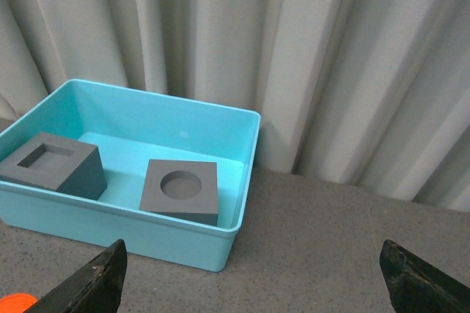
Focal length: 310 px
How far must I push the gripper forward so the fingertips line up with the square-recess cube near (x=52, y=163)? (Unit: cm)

28.1 cm

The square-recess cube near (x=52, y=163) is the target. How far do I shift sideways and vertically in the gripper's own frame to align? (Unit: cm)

23.1 cm to the left and 11.3 cm down

